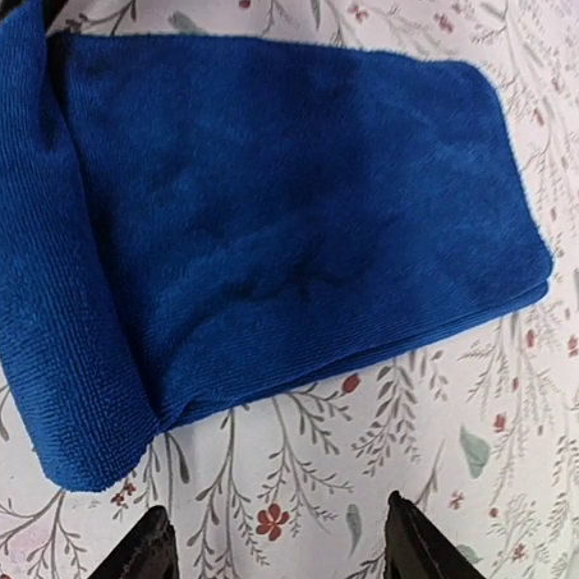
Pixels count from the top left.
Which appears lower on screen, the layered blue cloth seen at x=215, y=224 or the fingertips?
In the frame, the fingertips appear lower than the layered blue cloth seen at x=215, y=224.
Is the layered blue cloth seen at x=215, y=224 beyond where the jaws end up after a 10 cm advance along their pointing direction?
No.
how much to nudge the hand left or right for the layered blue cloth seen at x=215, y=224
It comes to 2 cm to the left.
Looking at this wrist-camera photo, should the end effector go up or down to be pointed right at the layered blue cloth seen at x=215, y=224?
In the picture, up.
